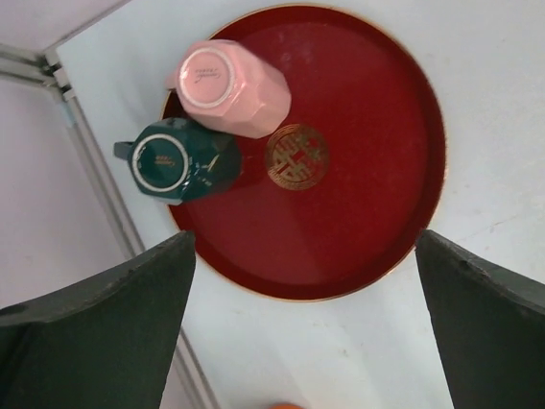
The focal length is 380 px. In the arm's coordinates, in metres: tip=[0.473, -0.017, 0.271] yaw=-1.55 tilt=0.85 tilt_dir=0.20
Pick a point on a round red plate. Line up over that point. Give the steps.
Round red plate: at (333, 198)
Spot straight below the gripper: (356, 199)
Offset right in the image ~ -0.025 m
Offset up in the image ~ 0.002 m
Image right, in the arm's axes = (cos(yaw), sin(yaw)) = (cos(-1.55), sin(-1.55)) = (0.021, -1.000)
Image up, in the arm's axes = (-sin(yaw), cos(yaw)) = (1.000, 0.021)
Move = offset right * image right + offset up * image up = -0.025 * (0.021, -1.000) + 0.002 * (1.000, 0.021) = (0.001, 0.025) m
Goal = tip + move = (0.473, -0.017) + (0.001, 0.025) = (0.474, 0.008) m
Length of the move = sqrt(0.001**2 + 0.025**2) = 0.025 m
Lined up to begin with (within 0.02 m)? 0.025 >= 0.02, so no
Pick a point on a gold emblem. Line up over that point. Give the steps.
Gold emblem: at (297, 150)
Spot straight below the gripper: (356, 199)
Offset right in the image ~ -0.062 m
Offset up in the image ~ 0.053 m
Image right, in the arm's axes = (cos(yaw), sin(yaw)) = (cos(-1.55), sin(-1.55)) = (0.021, -1.000)
Image up, in the arm's axes = (-sin(yaw), cos(yaw)) = (1.000, 0.021)
Move = offset right * image right + offset up * image up = -0.062 * (0.021, -1.000) + 0.053 * (1.000, 0.021) = (0.052, 0.063) m
Goal = tip + move = (0.473, -0.017) + (0.052, 0.063) = (0.525, 0.046) m
Length of the move = sqrt(0.052**2 + 0.063**2) = 0.082 m
Lined up to begin with (within 0.02 m)? 0.082 >= 0.02, so no
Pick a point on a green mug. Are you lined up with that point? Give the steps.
Green mug: at (182, 161)
Spot straight below the gripper: (356, 199)
Offset right in the image ~ -0.131 m
Offset up in the image ~ 0.038 m
Image right, in the arm's axes = (cos(yaw), sin(yaw)) = (cos(-1.55), sin(-1.55)) = (0.021, -1.000)
Image up, in the arm's axes = (-sin(yaw), cos(yaw)) = (1.000, 0.021)
Move = offset right * image right + offset up * image up = -0.131 * (0.021, -1.000) + 0.038 * (1.000, 0.021) = (0.035, 0.132) m
Goal = tip + move = (0.473, -0.017) + (0.035, 0.132) = (0.508, 0.115) m
Length of the move = sqrt(0.035**2 + 0.132**2) = 0.137 m
Lined up (within 0.02 m)? 0.137 >= 0.02, so no
